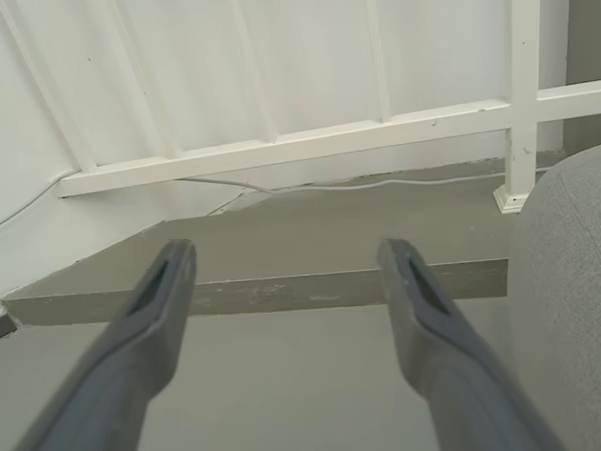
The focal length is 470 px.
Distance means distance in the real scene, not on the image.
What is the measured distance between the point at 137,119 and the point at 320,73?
40.0 centimetres

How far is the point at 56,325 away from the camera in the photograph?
0.939 m

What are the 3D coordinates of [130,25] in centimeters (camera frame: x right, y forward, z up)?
(-27.6, 73.3, 32.6)

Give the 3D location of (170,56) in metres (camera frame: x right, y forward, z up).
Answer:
(-0.275, 0.967, 0.359)

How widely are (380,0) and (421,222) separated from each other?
1.412 ft

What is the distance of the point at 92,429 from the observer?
0.211 feet

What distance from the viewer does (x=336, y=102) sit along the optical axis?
3.301 feet

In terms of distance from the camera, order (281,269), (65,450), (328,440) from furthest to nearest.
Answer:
1. (281,269)
2. (328,440)
3. (65,450)

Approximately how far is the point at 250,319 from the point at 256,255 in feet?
0.389

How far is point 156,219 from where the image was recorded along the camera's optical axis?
42.22 inches

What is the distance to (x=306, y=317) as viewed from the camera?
0.794 meters

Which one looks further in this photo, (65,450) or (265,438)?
(265,438)

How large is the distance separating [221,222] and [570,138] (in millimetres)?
704

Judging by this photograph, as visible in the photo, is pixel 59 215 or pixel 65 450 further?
pixel 59 215

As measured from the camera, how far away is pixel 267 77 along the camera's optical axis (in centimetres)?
99.6

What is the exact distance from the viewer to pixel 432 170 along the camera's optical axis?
0.972 m

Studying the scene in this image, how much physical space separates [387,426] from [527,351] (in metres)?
0.239

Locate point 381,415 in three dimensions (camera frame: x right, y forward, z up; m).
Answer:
(0.105, 0.612, -0.244)

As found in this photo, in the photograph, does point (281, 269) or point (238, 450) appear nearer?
point (238, 450)

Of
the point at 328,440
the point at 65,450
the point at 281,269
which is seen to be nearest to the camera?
the point at 65,450

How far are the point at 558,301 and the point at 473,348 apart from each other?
0.318 metres

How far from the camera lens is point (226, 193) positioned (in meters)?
1.131

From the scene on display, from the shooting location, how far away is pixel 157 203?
1058mm
